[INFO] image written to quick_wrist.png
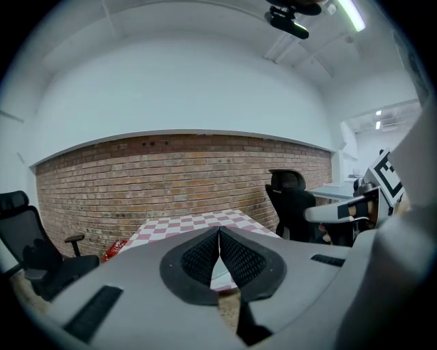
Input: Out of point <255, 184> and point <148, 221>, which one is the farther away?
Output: Point <255, 184>.
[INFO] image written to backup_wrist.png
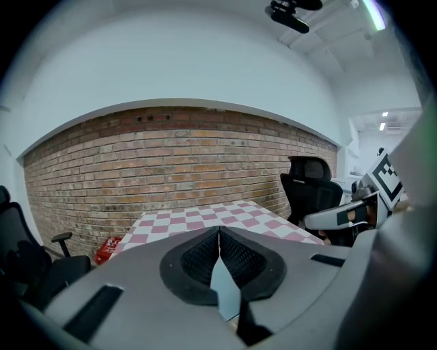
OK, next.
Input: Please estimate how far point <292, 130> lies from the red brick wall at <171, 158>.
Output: 47.1 in.
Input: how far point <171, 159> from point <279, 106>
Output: 36.1 in.
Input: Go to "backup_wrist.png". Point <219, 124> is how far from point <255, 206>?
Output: 24.6 in.
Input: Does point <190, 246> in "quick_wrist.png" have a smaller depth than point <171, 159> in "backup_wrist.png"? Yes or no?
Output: Yes.
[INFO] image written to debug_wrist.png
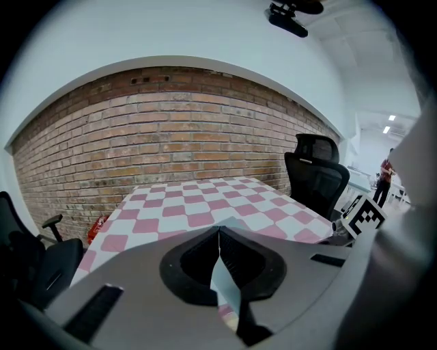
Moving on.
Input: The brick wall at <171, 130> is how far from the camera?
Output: 20.3 in.
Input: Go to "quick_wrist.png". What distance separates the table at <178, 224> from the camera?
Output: 25.9 in.
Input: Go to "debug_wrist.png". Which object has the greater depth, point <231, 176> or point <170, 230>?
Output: Point <231, 176>.
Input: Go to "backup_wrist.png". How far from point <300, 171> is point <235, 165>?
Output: 17.7 in.
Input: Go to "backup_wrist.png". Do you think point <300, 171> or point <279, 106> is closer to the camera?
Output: Point <300, 171>.
